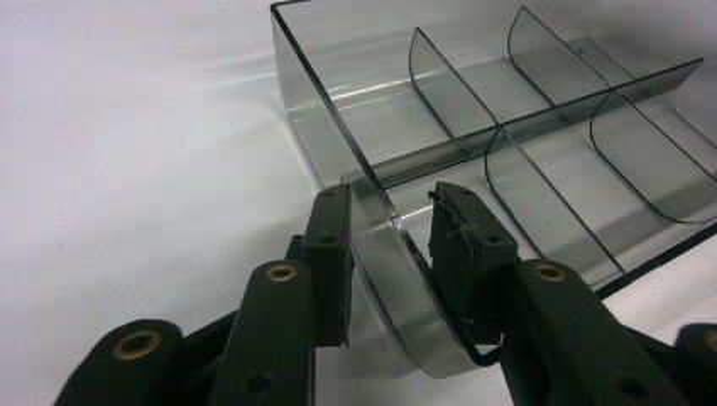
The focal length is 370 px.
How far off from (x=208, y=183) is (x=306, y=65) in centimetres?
6.3

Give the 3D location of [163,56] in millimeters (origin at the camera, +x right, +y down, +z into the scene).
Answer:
(-90, -68, 168)

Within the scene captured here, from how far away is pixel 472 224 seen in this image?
76 millimetres

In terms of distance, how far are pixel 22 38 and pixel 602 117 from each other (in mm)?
269

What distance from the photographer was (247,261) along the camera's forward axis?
0.12 metres

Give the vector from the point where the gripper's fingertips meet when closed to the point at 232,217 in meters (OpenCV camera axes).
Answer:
(-0.054, -0.003, 0.016)

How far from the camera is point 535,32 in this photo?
17.2 centimetres

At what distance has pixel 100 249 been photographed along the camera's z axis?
119 mm

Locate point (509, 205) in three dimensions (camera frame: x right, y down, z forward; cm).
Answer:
(5.7, 0.1, 13.8)

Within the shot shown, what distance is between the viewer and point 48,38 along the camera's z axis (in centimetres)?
16.7

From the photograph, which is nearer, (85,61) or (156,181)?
(156,181)

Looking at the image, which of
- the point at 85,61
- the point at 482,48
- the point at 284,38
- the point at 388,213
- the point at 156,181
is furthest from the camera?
the point at 482,48

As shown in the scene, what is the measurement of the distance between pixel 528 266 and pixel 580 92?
144mm

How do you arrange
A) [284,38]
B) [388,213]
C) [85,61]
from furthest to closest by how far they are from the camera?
[85,61] → [284,38] → [388,213]

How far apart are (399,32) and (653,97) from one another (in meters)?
0.14

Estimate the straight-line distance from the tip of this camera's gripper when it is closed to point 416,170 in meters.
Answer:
0.03

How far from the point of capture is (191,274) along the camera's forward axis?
11.8 cm

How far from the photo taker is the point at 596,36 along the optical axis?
210 mm

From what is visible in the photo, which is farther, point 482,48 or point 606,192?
point 482,48

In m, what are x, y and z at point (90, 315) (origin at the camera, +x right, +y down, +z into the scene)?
(-0.080, 0.033, 0.108)

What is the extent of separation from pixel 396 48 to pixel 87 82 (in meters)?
0.14

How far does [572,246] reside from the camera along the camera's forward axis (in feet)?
0.38

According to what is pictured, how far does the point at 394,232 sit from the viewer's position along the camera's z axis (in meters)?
0.07

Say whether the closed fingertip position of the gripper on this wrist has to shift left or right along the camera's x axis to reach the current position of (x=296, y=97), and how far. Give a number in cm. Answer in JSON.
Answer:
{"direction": "left", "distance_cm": 3.0}

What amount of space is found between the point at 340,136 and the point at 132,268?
8.2 centimetres

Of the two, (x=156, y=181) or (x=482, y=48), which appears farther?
(x=482, y=48)

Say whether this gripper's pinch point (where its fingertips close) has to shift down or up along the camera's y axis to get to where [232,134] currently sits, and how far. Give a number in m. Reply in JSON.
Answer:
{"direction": "up", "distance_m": 0.035}
